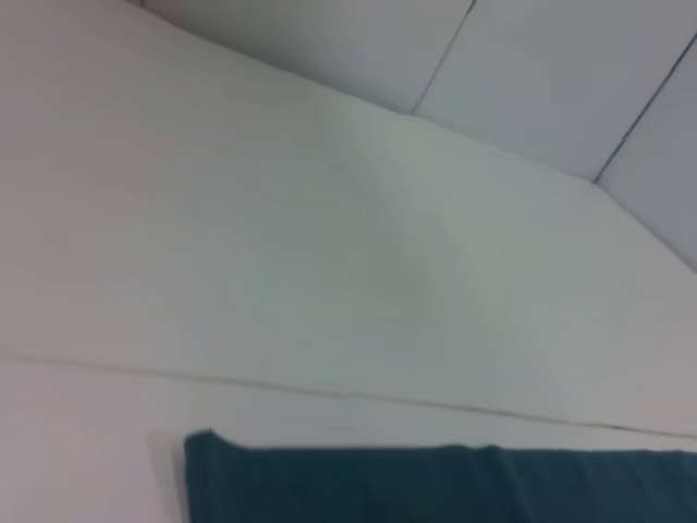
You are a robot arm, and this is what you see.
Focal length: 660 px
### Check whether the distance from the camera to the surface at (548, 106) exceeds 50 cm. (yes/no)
Yes

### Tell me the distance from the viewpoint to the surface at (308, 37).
85.9 cm

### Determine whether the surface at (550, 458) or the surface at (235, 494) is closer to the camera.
The surface at (235, 494)

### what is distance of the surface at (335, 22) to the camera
85.9 cm

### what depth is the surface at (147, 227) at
42.6 cm

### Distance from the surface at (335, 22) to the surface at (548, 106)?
38.0 cm

